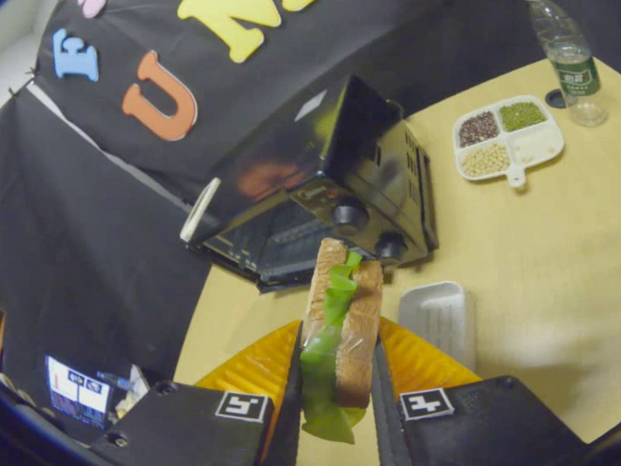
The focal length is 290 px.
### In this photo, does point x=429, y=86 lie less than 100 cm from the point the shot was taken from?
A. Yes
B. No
A

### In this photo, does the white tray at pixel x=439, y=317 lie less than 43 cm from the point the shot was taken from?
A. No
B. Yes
B

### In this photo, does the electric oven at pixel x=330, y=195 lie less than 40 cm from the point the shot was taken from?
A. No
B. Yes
B

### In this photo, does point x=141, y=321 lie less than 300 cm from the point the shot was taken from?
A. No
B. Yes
B

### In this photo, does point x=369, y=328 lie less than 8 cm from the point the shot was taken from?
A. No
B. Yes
A

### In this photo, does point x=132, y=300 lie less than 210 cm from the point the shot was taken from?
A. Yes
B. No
A

